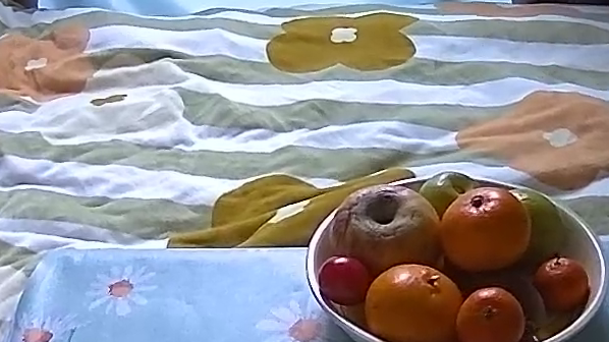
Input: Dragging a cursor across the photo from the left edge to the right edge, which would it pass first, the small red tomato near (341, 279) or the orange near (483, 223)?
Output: the small red tomato
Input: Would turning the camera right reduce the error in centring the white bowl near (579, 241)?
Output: yes
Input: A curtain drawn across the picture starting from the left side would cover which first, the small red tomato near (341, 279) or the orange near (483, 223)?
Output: the small red tomato
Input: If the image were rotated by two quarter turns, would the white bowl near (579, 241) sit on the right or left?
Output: left
